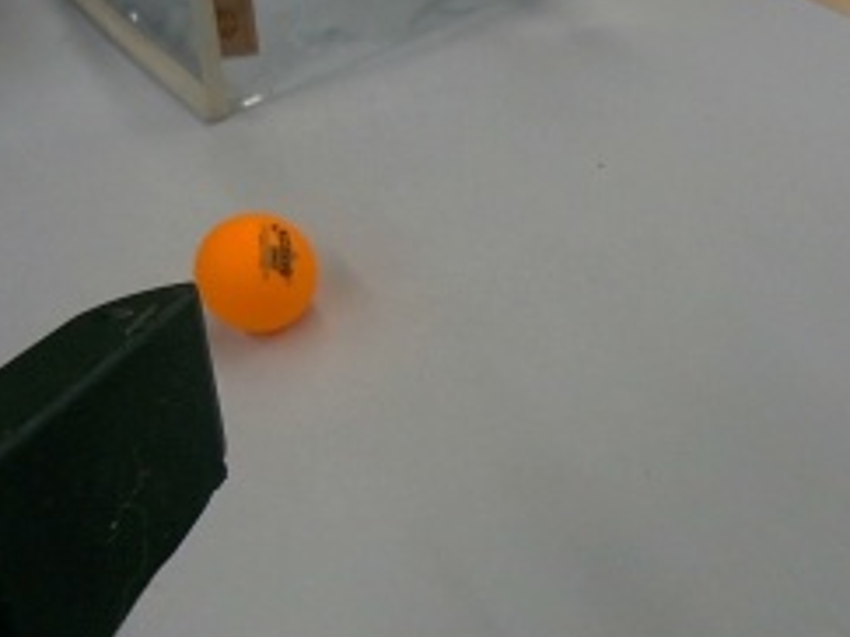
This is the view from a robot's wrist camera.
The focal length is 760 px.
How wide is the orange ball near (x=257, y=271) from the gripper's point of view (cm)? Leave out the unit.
3.8

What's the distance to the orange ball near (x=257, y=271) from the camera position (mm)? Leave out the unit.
244

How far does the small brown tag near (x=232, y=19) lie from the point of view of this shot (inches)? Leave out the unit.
13.2

